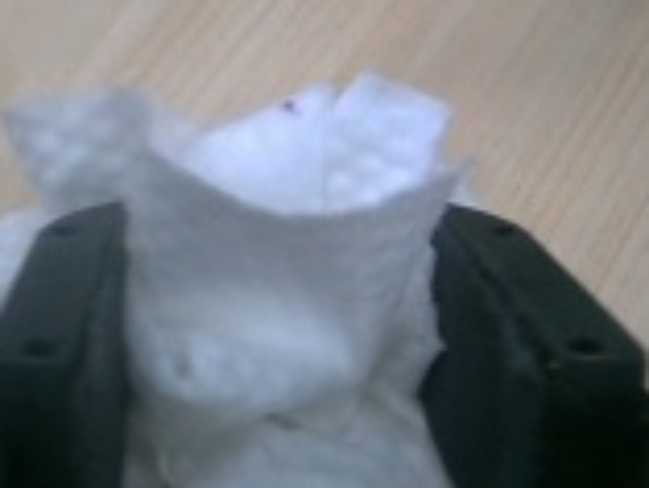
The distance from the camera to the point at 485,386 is 8 cm.
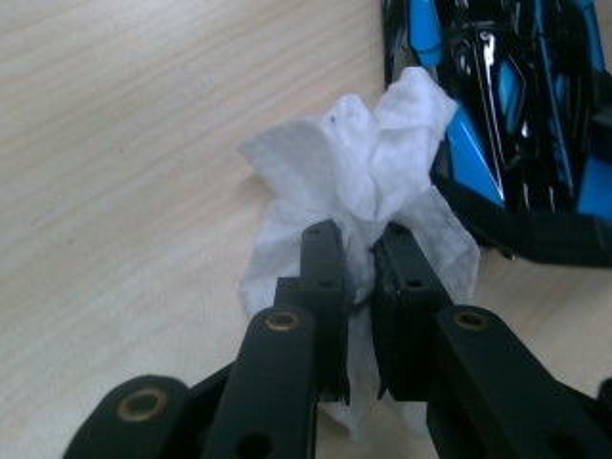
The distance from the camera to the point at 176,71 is 13 cm.
